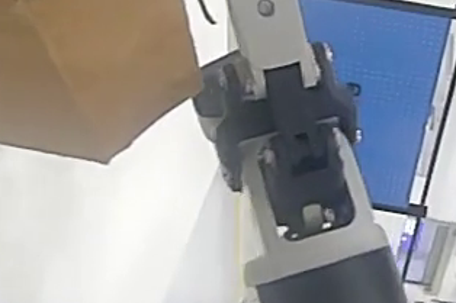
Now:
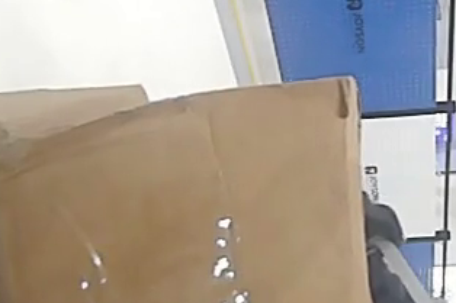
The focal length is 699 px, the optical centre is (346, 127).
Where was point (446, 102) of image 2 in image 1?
[419, 206]
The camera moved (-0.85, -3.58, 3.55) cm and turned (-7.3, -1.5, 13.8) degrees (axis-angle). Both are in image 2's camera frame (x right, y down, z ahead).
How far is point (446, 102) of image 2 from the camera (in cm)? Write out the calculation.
Match in image 1: (419, 206)
Lens distortion: small
Without the rotation = (419, 206) rotated by (7.3, 1.5, -13.8) degrees = (443, 96)
Disparity in y = 96 − 102 = -6 px, too small to triangulate
Depth ≈ 433.9 cm
